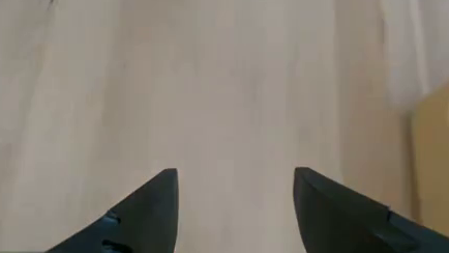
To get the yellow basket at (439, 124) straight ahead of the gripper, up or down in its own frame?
Down
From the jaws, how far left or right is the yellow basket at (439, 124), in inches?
Right: 6.6 inches
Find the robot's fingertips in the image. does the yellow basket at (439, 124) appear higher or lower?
Higher
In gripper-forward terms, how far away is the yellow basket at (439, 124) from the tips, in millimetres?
~138 millimetres
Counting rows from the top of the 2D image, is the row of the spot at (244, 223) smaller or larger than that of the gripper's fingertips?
Larger
